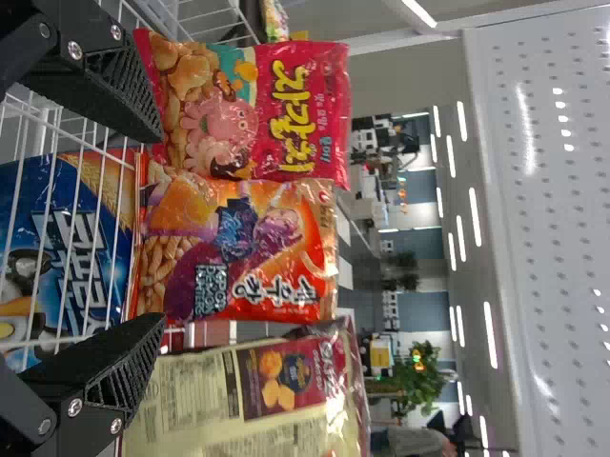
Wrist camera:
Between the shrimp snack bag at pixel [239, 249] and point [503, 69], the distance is 0.342 m.
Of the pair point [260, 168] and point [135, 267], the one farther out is point [260, 168].
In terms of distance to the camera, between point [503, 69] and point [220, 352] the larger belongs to point [503, 69].
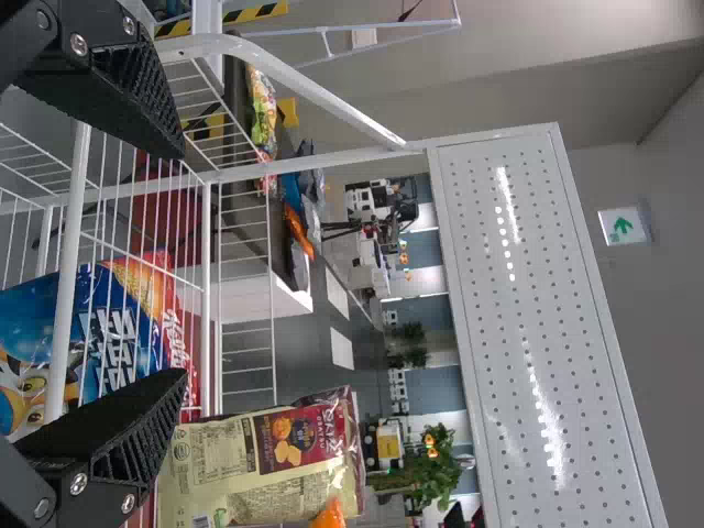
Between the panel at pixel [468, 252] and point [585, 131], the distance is 2.206 m.
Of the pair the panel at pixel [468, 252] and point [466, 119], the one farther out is point [466, 119].
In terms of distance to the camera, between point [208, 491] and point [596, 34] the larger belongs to point [596, 34].
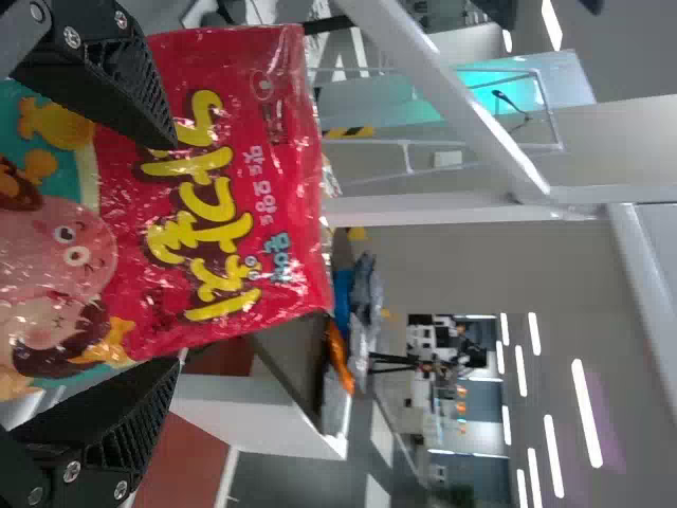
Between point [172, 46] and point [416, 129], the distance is 2.050 m.
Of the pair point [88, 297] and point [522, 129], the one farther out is point [522, 129].
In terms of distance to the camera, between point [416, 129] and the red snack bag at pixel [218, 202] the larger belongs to point [416, 129].
